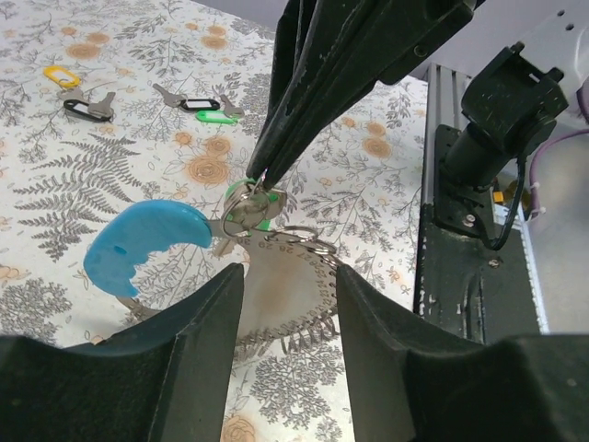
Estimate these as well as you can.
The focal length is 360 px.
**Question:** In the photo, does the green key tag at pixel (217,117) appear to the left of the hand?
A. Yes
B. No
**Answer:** A. Yes

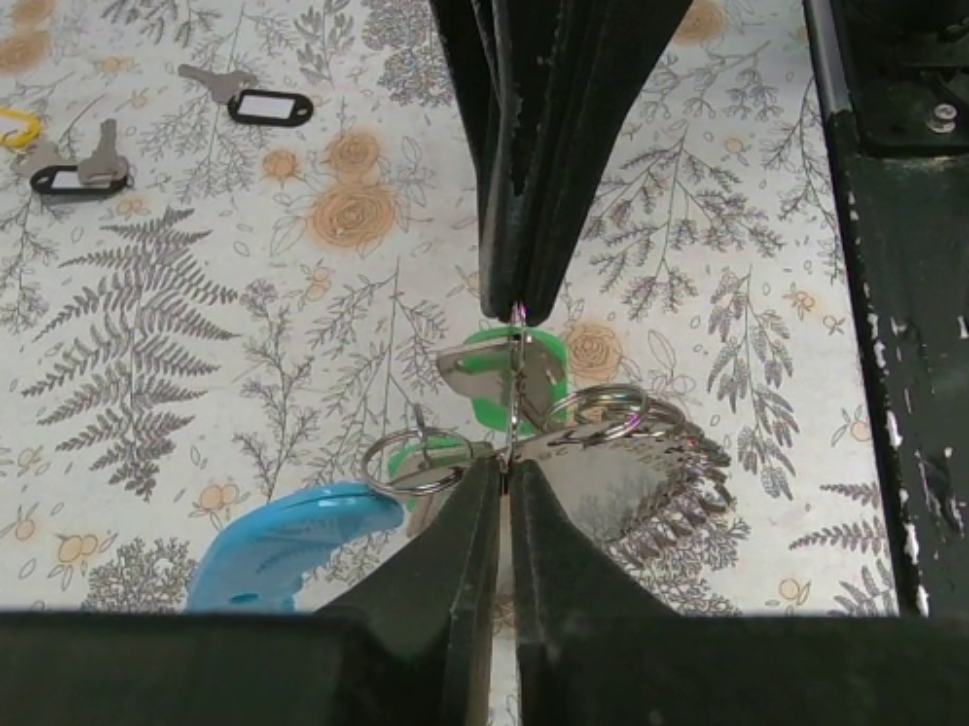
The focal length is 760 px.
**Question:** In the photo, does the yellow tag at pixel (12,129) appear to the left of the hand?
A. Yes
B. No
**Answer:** A. Yes

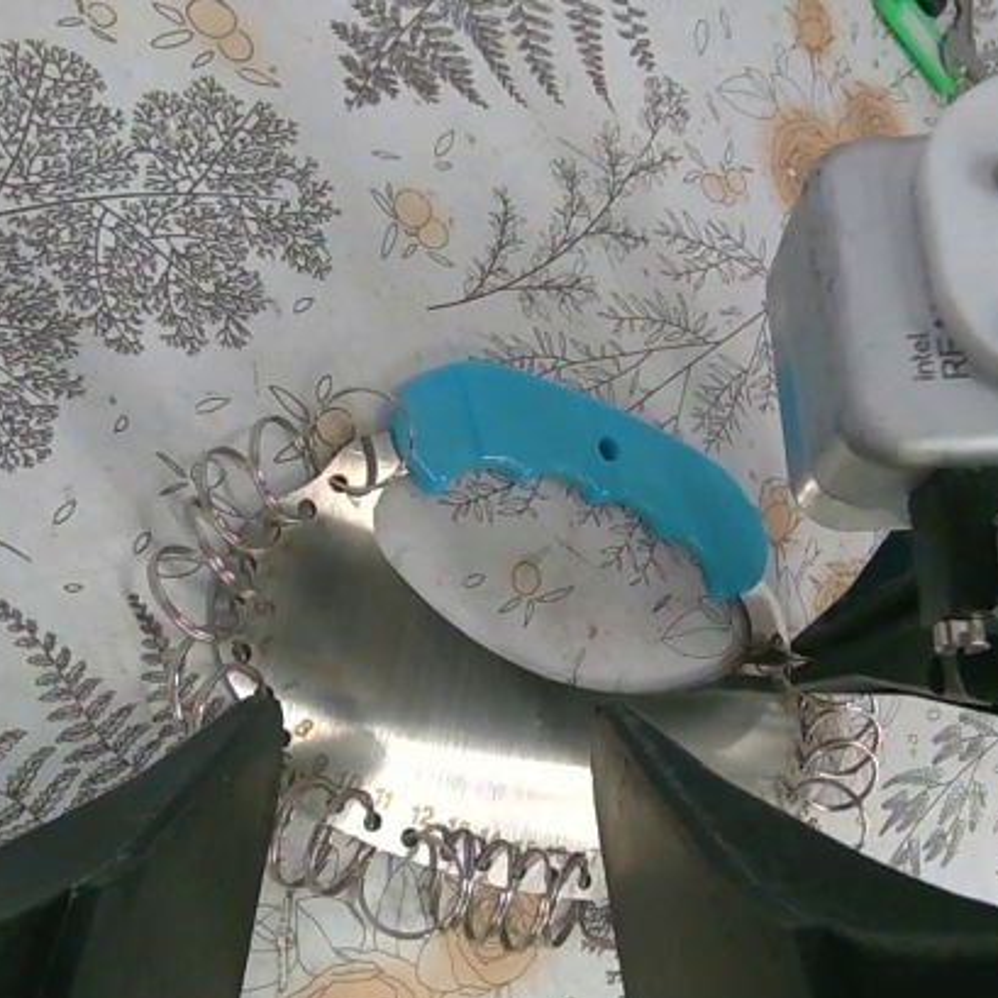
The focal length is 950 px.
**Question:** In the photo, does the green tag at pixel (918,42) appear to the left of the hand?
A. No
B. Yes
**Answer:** A. No

